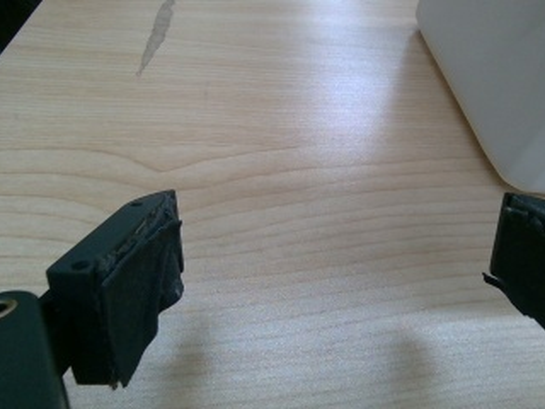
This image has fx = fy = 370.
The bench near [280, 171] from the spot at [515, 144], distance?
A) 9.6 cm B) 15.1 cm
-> A
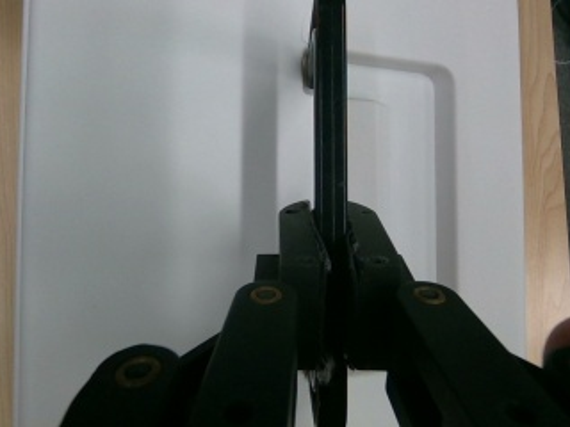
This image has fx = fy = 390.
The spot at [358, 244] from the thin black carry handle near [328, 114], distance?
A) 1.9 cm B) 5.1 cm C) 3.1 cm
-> C
